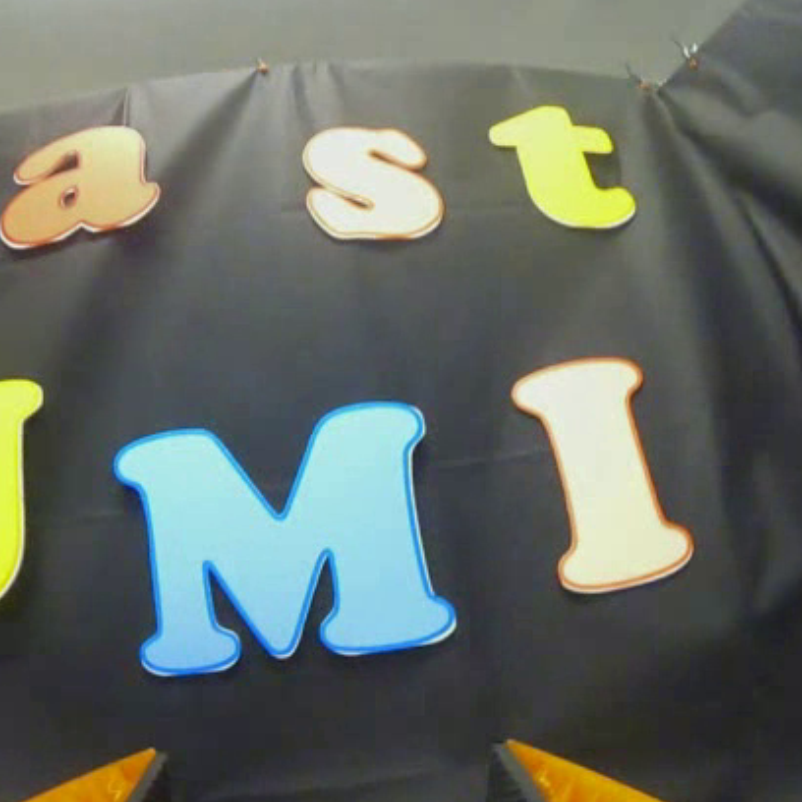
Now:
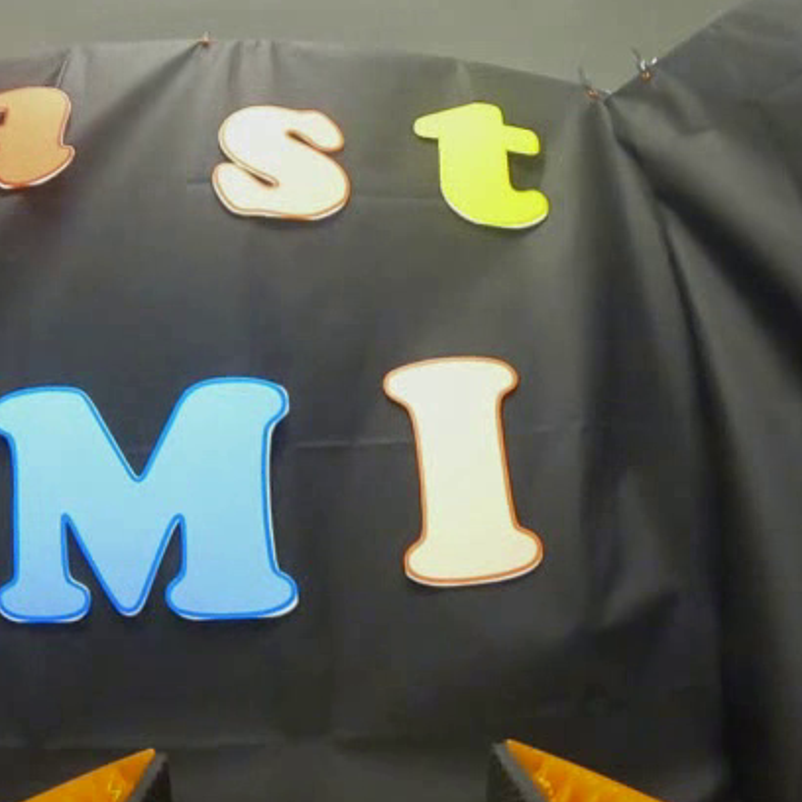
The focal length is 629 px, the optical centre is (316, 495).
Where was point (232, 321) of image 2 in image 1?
[353, 346]
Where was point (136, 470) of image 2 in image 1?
[277, 508]
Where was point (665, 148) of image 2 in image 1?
[729, 132]
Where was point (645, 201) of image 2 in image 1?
[721, 186]
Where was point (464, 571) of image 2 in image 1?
[619, 574]
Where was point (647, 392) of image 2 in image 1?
[762, 375]
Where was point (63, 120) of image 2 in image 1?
[140, 158]
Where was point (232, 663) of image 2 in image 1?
[394, 694]
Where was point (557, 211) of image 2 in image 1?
[644, 205]
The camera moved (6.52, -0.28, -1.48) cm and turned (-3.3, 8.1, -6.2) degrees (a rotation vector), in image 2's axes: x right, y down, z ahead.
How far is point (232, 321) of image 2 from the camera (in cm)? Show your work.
In image 1: (353, 346)
Lens distortion: too large to triangulate
Depth by eye ≈ 70.2 cm
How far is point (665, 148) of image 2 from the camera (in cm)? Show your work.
In image 1: (729, 132)
Lens distortion: too large to triangulate
Depth by eye ≈ 70.3 cm
